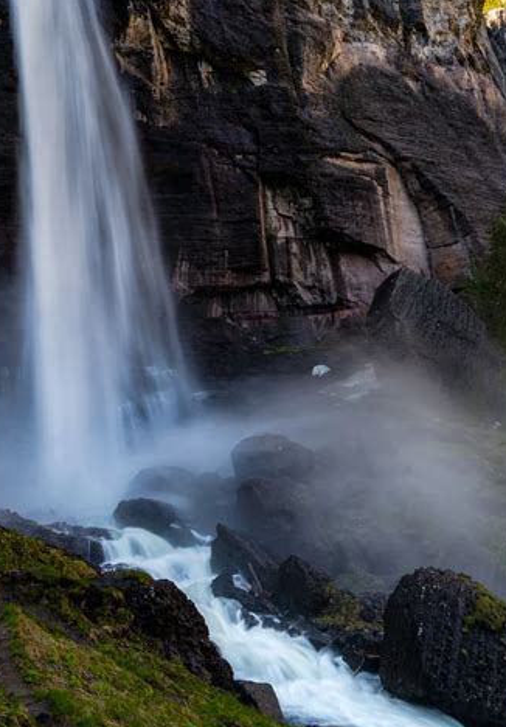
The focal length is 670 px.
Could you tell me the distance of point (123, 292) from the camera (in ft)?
135

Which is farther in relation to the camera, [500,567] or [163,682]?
[500,567]

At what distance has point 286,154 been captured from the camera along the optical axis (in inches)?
1766

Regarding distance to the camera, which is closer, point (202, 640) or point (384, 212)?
point (202, 640)

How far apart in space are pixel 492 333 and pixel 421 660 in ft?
104

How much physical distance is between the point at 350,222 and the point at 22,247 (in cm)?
2176

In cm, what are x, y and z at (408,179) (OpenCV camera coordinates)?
(1154, -1366, 4962)

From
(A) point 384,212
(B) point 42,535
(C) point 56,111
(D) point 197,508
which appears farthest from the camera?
(A) point 384,212

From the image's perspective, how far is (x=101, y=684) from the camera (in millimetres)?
8157

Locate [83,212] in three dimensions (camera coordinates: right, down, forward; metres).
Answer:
(-10.31, -9.18, 39.86)

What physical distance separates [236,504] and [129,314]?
19569 millimetres

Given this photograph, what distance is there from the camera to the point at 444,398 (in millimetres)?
34531

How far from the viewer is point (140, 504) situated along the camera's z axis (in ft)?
79.1

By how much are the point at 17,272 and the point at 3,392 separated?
6.81 meters

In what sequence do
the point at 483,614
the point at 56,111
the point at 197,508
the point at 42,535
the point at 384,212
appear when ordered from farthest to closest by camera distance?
the point at 384,212 > the point at 56,111 > the point at 197,508 > the point at 42,535 > the point at 483,614

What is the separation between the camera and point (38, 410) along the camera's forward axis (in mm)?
37196

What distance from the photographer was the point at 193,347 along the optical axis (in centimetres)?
4326

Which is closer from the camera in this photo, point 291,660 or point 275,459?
point 291,660

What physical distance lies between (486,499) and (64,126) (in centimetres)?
3109

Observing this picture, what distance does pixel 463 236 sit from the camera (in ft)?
163

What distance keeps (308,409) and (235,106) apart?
69.8 ft

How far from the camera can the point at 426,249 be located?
50106mm

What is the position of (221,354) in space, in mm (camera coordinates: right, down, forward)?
(-2077, -583, 43399)
